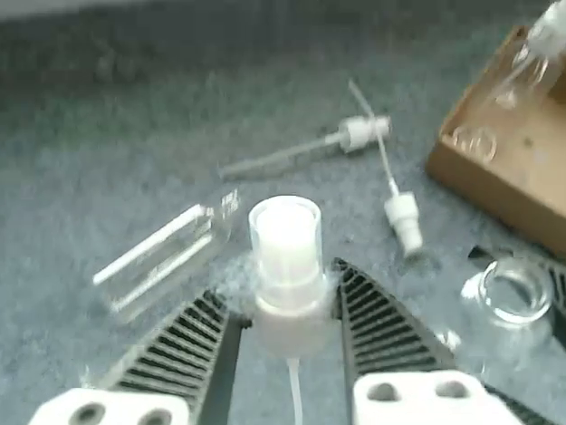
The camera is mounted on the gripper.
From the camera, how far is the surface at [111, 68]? 14.9 inches
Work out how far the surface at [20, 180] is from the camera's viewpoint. 12.8 inches
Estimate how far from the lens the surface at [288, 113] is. 14.3 inches
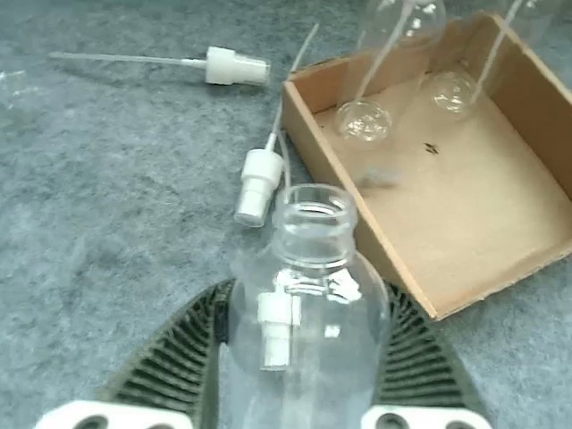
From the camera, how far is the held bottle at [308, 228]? 4.3 inches
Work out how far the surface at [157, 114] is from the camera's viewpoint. 10.6 inches
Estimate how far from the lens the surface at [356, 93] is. 10.6 inches
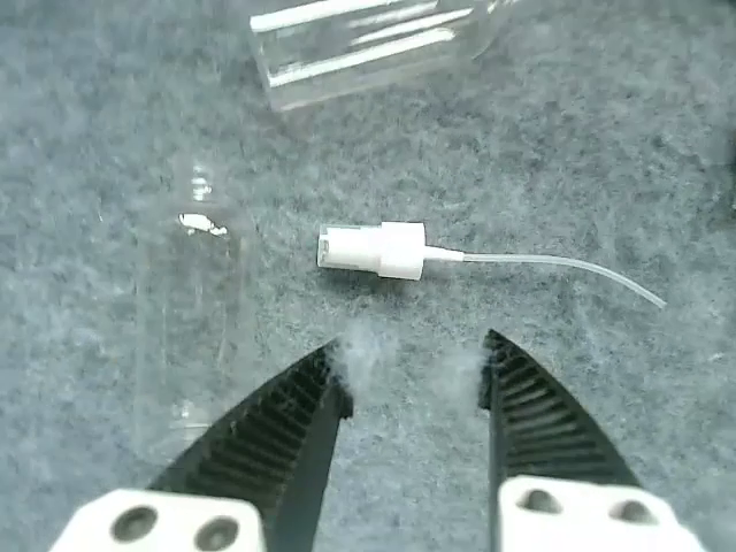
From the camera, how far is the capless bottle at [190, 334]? 8.3 inches
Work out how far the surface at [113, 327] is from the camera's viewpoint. 8.2 inches
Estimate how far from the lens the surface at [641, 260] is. 9.1 inches
